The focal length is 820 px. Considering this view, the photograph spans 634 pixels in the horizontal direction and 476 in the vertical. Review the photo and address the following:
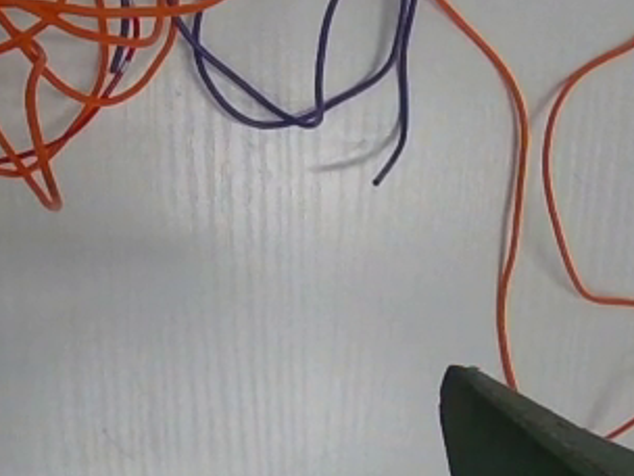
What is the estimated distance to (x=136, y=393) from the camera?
0.735 feet

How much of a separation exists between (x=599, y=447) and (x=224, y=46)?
149 millimetres

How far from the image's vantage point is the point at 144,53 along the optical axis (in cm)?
21.1

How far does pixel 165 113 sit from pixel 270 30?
0.036 metres

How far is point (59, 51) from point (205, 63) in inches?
1.50

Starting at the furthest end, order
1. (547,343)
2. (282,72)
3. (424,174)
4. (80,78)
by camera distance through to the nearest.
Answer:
(547,343) → (424,174) → (282,72) → (80,78)

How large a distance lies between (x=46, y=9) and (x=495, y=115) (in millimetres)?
131

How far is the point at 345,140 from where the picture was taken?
0.235 m

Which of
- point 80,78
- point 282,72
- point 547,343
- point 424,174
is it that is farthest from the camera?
point 547,343

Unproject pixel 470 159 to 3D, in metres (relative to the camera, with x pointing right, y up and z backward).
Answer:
(0.045, 0.023, -0.251)

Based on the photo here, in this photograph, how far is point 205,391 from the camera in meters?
0.231

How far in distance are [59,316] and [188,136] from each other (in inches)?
2.33

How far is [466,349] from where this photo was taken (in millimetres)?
261

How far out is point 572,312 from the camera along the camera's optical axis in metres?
0.273

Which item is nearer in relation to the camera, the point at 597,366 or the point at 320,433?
the point at 320,433

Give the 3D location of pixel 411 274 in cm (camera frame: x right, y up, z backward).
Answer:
(2.8, -1.1, -25.0)

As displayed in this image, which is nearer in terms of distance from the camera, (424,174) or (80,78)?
(80,78)

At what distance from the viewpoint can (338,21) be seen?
230 millimetres

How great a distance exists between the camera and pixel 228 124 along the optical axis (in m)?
0.222

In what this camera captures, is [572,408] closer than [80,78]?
No

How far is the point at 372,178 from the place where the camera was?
24.0 cm

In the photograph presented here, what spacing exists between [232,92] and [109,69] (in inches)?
1.32

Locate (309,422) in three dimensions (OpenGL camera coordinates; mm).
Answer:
(-2, -56, -245)
